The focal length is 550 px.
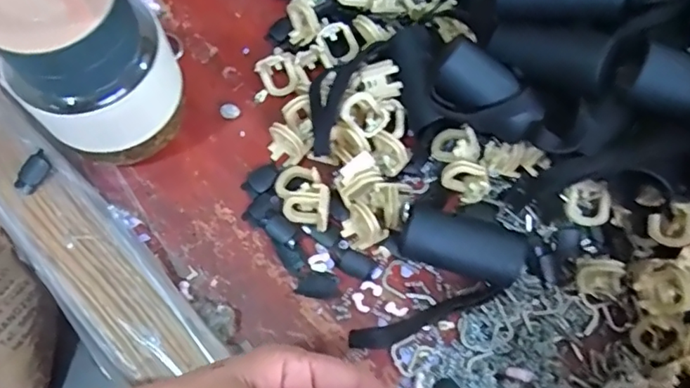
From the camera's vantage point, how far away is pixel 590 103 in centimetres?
28.5

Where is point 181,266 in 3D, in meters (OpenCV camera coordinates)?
(-0.090, 0.040, 0.303)

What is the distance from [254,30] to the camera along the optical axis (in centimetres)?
35.7

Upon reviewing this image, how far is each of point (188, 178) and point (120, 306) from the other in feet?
0.27

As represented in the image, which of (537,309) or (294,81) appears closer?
(537,309)

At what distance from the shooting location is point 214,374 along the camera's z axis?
21.9 centimetres

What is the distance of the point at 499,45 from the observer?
295 mm

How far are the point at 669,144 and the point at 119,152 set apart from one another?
0.915 ft

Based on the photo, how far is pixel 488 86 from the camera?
0.28m

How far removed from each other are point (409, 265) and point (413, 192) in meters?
0.04

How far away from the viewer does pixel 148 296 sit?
28.7 cm

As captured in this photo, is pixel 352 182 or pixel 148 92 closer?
pixel 148 92

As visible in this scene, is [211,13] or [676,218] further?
[211,13]

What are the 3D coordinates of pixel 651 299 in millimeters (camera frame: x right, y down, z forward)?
(157, 54, 280)

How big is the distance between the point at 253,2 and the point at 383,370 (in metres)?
0.25

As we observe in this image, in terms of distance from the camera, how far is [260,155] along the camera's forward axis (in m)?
0.33

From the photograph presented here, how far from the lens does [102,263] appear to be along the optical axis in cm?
28.8

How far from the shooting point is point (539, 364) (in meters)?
0.28

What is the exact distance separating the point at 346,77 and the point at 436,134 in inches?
2.50

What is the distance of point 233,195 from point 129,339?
3.71 inches

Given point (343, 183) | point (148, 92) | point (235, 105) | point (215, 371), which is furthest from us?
point (235, 105)

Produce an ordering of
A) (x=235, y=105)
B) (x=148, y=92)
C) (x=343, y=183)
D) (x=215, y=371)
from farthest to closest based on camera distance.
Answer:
1. (x=235, y=105)
2. (x=343, y=183)
3. (x=148, y=92)
4. (x=215, y=371)

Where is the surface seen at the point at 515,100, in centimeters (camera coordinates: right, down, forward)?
(8.8, -4.9, 28.4)
